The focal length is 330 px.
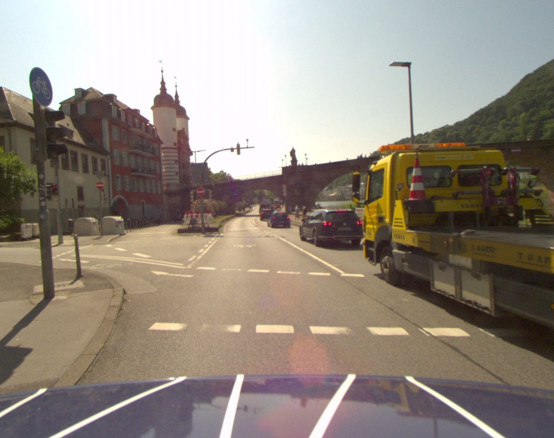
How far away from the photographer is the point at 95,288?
6245mm

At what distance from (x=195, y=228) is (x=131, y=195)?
2964 cm

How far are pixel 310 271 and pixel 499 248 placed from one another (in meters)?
4.35

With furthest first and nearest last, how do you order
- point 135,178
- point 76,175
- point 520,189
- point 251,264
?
point 135,178
point 76,175
point 251,264
point 520,189

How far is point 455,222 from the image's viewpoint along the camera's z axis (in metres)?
6.21

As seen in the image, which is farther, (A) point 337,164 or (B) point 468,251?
(A) point 337,164

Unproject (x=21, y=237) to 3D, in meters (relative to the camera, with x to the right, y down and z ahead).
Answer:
(-16.85, 1.21, 19.89)

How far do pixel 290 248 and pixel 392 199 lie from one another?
8.14 meters

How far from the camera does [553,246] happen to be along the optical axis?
5.31m

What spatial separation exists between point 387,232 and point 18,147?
31.3 m

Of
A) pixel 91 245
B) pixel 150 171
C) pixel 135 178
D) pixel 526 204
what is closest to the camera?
pixel 526 204

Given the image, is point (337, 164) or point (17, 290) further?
point (337, 164)

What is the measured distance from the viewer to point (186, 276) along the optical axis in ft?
26.1

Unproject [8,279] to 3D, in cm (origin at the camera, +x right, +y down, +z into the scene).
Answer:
(-637, 144, 717)

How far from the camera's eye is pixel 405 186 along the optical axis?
237 inches

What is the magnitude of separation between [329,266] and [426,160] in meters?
4.41

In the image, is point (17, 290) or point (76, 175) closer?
point (17, 290)

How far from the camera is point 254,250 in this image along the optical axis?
533 inches

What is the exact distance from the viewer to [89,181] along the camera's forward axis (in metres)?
37.4

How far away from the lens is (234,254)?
12.2 metres

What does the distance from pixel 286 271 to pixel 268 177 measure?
2404 inches

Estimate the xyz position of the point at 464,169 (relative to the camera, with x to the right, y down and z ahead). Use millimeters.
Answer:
(3096, -836, 5916)

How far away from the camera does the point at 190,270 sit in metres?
8.87
